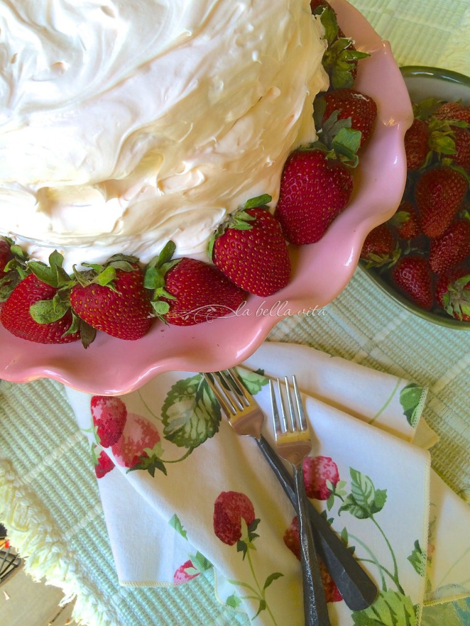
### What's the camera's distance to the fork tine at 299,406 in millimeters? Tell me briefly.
About 458 mm from the camera.

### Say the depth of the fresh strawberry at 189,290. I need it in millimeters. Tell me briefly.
Somewhere near 372 mm.

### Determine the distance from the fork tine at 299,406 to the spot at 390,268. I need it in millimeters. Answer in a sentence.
I get 111 mm.

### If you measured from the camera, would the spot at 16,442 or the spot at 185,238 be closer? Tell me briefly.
Closer: the spot at 185,238

